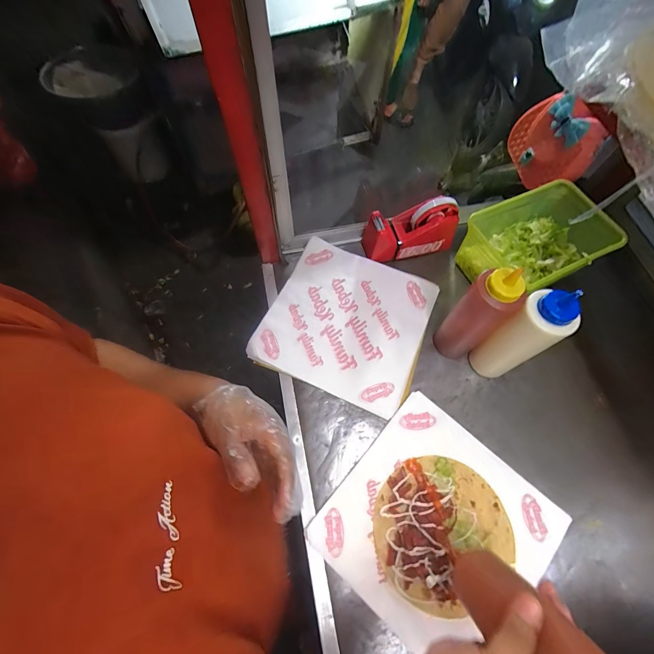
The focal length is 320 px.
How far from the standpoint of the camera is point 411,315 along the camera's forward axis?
561mm

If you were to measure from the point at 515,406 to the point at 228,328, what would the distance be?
59.27 inches

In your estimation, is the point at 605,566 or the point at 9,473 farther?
the point at 605,566

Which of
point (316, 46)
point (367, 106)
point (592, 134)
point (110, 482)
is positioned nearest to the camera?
point (110, 482)

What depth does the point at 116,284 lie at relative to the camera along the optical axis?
1.80 meters

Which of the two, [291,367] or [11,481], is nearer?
[11,481]

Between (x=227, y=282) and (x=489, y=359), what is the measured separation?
161.7cm

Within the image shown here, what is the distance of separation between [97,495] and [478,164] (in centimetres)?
230.2

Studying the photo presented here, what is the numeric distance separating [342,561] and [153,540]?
277mm

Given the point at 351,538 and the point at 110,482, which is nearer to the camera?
the point at 110,482

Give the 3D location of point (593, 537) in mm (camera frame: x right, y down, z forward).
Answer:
(352, 278, 429)

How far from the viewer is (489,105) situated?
1955 mm

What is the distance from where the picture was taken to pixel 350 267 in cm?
59.6

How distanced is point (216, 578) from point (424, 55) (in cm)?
296.7

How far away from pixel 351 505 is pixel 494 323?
1.010 feet

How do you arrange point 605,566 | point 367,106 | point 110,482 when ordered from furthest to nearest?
point 367,106 → point 605,566 → point 110,482

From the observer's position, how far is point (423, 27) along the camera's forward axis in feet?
6.71

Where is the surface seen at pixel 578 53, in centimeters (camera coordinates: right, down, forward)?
(28.0, -30.5, 36.2)

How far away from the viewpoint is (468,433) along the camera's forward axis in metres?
0.48

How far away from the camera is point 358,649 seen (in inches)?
15.17

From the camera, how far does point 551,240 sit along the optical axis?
1.901 ft

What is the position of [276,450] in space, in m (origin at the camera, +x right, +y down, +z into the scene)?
(-0.053, 0.129, 0.338)

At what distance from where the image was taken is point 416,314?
56.3 centimetres
